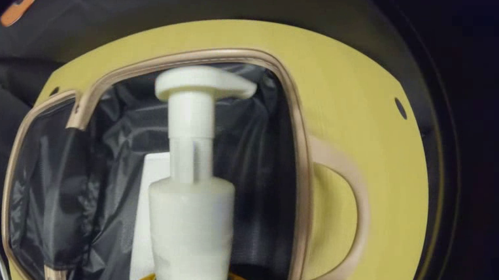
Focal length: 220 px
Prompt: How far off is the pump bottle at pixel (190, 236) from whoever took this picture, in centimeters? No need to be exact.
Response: I'd estimate 8 centimeters.

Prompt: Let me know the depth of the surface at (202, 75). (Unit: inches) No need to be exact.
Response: About 4 inches.

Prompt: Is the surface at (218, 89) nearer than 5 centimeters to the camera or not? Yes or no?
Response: No

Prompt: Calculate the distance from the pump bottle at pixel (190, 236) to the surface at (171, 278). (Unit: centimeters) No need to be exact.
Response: About 3 centimeters apart.

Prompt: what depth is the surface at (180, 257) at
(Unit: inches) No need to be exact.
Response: The camera is 3 inches from the surface at (180, 257).

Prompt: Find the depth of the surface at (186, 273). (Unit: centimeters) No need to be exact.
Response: 8 centimeters, roughly.

